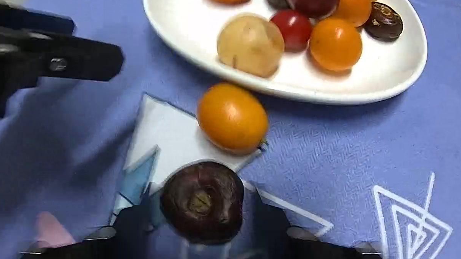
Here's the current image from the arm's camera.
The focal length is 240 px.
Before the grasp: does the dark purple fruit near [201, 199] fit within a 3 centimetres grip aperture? no
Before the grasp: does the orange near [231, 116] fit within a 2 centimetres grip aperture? no
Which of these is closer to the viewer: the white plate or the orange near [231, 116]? the orange
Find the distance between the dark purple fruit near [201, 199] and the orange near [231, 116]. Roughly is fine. 4 centimetres
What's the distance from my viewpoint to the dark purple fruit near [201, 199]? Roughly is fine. 11 centimetres
